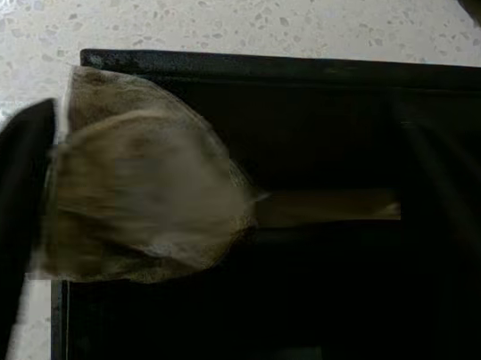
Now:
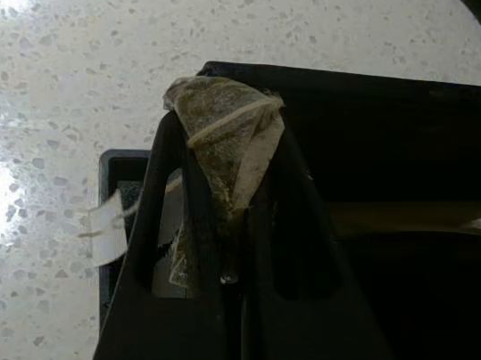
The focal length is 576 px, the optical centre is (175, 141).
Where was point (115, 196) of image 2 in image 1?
hidden
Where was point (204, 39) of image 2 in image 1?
[169, 22]
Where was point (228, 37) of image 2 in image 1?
[194, 20]
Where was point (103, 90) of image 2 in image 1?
[60, 77]
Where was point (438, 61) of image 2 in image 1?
[416, 44]
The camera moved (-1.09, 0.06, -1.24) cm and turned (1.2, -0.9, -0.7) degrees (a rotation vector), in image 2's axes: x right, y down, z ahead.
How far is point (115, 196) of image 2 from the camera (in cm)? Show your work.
Same point in image 1: hidden, so can't triangulate
Depth ≈ 20.2 cm
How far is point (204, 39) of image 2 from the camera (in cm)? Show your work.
Same point in image 1: (169, 22)
Lens distortion: small
Corrected for the turn = (169, 22) rotated by (-1.2, 0.9, 0.7) degrees = (179, 35)
Parallax in x = 179 - 204 = -25 px
Pixels from centre = 179 - 175 = 4 px
Depth = (focal length * move right - pixels from centre * move ahead) / parallax = (576 * (-1.09) - 4 * (-1.24)) / (-25) = (-627.84 - (-4.96)) / (-25) = -622.88 / (-25) = 24.9 cm
